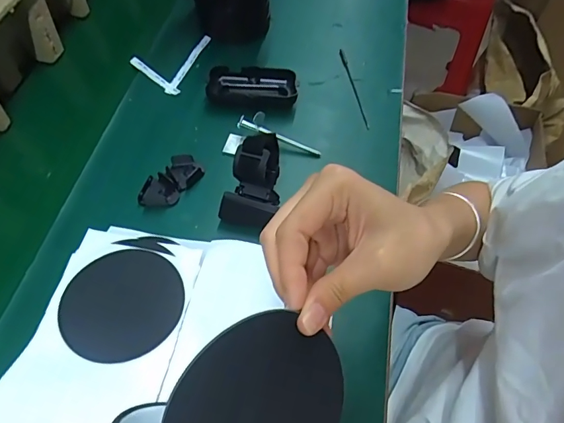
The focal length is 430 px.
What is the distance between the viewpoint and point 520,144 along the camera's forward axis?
3.579 ft

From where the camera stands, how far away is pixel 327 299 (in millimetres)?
219

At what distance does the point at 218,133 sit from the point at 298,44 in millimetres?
538

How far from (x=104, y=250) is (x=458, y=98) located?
982 mm

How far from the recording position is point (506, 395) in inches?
11.39

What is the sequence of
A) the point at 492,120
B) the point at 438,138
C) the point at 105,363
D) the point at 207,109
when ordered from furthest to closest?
the point at 492,120 > the point at 438,138 > the point at 207,109 > the point at 105,363

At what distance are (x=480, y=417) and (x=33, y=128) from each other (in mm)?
598

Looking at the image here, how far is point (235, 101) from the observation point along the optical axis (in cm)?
53.4

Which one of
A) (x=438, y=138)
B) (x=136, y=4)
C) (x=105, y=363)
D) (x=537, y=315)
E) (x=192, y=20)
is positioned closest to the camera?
(x=537, y=315)

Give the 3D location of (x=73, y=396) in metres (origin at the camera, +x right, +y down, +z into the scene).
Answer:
(-0.151, 0.135, 0.324)

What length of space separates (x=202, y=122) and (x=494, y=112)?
2.808 feet

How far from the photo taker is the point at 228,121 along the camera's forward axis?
1.704ft

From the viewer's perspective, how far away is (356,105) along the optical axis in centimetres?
55.5

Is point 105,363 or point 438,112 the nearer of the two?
point 105,363

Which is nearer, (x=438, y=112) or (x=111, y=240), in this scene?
(x=111, y=240)

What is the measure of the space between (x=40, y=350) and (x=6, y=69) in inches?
14.60

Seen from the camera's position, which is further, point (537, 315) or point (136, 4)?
point (136, 4)

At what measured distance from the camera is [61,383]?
12.93 inches

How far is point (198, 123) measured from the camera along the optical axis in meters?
0.531

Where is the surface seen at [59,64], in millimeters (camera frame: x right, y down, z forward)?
(-304, -202, 612)

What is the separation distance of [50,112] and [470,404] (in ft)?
2.018

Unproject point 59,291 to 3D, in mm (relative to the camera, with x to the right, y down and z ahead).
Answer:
(-185, 66, 372)

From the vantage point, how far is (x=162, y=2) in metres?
0.789
